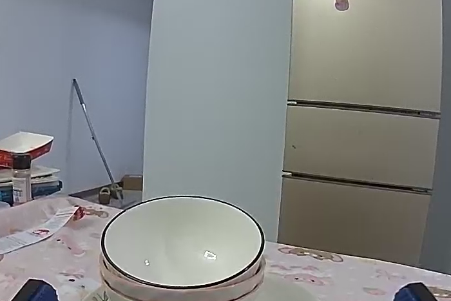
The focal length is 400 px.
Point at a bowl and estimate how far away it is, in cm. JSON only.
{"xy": [165, 243], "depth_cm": 31.6}
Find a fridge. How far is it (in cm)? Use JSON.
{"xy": [365, 70], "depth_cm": 121.2}
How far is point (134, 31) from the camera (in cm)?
376.2
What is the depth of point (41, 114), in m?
2.93
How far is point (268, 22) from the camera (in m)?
1.85
